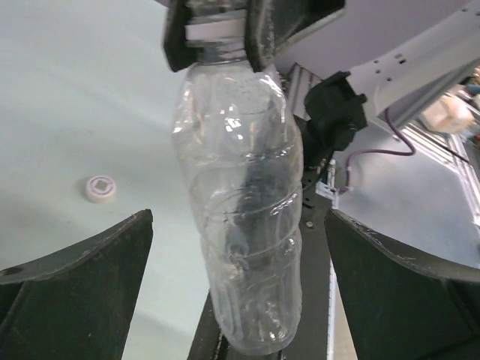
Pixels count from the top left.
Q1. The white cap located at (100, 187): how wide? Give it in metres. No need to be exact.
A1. I'd say 0.03 m.

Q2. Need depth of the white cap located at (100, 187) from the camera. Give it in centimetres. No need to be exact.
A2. Roughly 32 cm from the viewpoint.

